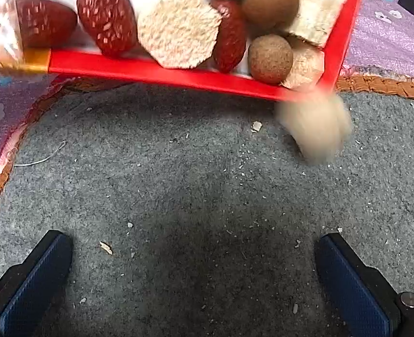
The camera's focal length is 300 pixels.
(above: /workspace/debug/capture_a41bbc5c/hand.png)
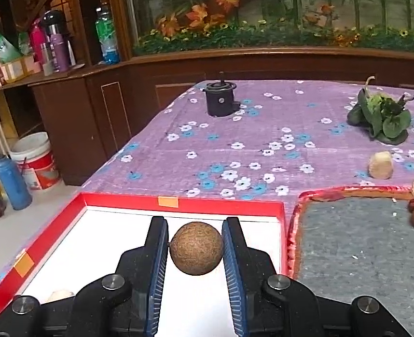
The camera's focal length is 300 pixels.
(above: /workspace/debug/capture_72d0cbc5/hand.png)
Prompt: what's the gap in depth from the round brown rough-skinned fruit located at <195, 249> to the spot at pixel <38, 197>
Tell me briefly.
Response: Just about 164.6 centimeters.

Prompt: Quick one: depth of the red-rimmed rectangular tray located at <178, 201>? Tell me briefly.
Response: Estimated at 34.3 centimeters.

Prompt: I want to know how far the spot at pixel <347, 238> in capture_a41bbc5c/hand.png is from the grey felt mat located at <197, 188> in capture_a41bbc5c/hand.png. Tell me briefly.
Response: Just about 6.8 centimeters.

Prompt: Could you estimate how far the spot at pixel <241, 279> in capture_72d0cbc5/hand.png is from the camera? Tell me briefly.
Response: Around 8.4 centimeters.

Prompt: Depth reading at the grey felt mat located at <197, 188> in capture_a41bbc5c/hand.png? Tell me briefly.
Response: Estimated at 12.3 centimeters.

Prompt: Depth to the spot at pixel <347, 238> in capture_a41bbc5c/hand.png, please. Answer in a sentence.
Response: Its depth is about 11.4 centimeters.

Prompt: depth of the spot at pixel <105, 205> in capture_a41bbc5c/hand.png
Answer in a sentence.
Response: It's roughly 11.7 centimeters from the lens.

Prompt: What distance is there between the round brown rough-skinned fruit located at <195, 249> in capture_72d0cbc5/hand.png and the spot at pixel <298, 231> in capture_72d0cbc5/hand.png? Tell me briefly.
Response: roughly 22.2 centimeters

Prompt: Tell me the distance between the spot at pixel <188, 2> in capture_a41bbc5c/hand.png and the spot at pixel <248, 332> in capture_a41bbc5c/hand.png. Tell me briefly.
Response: About 11.7 centimeters, straight-line.

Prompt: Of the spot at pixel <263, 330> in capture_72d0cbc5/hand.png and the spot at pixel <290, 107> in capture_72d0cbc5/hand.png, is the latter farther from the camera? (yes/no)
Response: yes

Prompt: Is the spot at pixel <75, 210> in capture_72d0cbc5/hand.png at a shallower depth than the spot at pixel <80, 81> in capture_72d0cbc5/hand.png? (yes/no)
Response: yes

